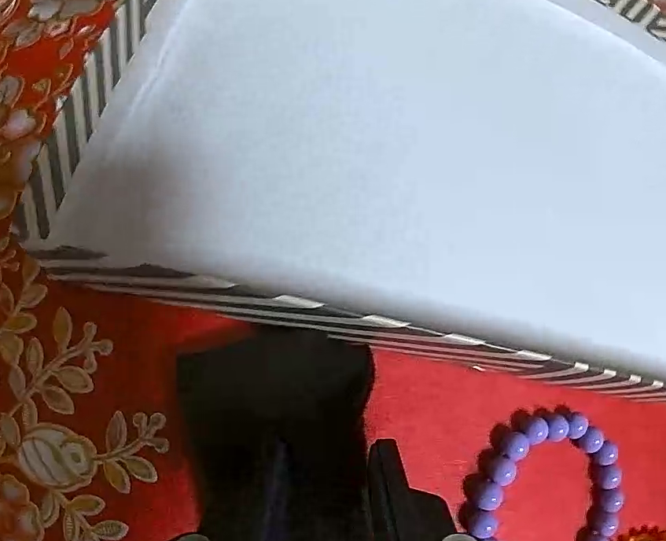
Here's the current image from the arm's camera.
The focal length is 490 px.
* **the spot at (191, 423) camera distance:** 4.7 in.
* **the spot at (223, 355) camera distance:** 4.9 in.
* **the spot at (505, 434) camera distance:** 5.7 in.
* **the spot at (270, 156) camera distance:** 6.4 in.
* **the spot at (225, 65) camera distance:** 6.8 in.
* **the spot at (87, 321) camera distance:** 5.3 in.
